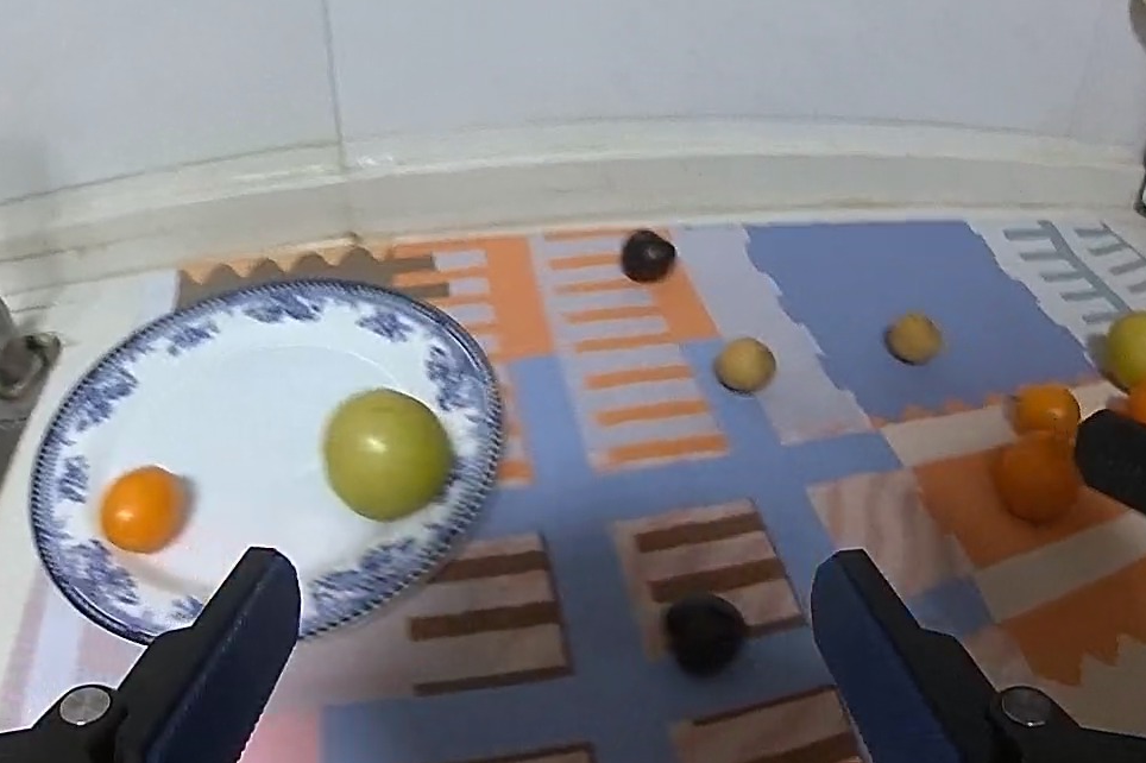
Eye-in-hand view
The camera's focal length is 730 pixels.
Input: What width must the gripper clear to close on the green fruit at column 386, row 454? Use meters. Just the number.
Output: 0.047
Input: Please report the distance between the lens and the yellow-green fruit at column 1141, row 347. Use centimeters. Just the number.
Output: 31.6
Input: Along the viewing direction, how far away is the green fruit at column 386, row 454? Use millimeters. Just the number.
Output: 249
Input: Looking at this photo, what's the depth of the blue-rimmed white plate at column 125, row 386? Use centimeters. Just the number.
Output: 31.6
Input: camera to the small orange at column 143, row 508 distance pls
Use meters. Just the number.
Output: 0.242
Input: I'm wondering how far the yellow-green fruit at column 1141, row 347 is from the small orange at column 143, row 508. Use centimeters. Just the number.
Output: 49.9
